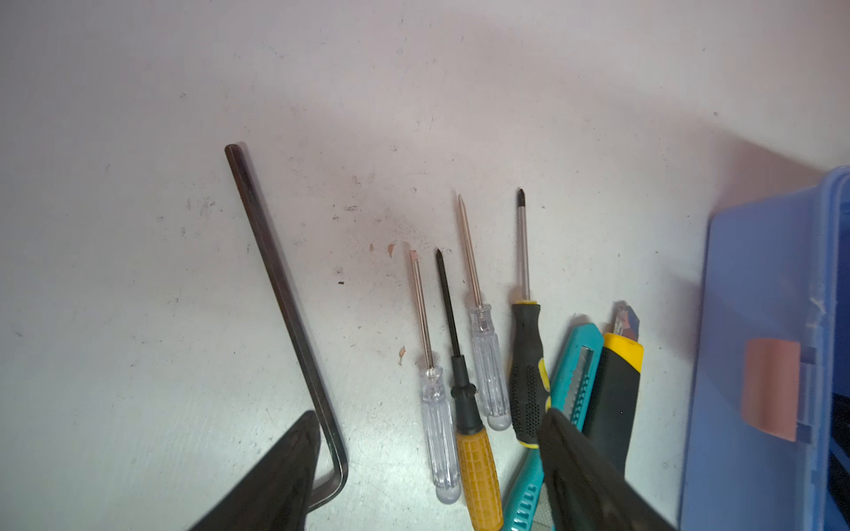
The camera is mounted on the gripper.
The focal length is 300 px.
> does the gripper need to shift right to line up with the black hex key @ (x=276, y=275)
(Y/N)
N
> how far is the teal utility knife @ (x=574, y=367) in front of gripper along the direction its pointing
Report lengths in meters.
Around 0.089 meters
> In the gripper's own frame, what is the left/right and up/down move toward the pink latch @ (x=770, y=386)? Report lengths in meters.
0.190 meters right, then 0.043 meters down
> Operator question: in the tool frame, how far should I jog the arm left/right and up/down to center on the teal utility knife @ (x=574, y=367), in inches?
4.0 inches right, then 2.6 inches down
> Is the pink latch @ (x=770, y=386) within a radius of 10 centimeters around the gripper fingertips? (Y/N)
N
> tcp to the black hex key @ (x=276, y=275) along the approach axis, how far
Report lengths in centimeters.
Around 9.2 centimeters
